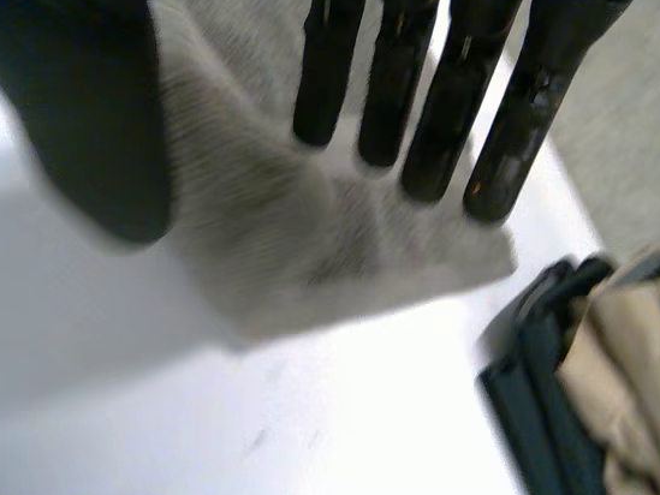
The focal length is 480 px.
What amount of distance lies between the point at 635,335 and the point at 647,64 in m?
0.47

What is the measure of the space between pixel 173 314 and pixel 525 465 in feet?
0.69

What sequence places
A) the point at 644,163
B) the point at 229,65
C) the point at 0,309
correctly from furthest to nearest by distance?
the point at 644,163, the point at 229,65, the point at 0,309

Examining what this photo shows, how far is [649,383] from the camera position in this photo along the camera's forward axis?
0.23 meters

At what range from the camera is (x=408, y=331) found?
9.60 inches

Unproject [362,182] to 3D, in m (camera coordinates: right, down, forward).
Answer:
(0.018, -0.036, 0.259)

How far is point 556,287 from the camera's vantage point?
0.35m

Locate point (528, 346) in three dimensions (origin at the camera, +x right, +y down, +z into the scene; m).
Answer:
(0.105, 0.053, 0.252)

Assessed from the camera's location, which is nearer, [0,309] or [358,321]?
[0,309]

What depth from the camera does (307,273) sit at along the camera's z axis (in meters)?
0.21

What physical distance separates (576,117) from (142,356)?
0.63m

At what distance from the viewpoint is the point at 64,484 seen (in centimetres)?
12.3

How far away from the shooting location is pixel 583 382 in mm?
237

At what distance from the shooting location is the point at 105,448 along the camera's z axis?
13.1 cm

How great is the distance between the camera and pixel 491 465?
0.25 meters

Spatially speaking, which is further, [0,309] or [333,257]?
[333,257]

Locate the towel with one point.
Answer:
(275, 226)

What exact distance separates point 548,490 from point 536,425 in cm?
3.5
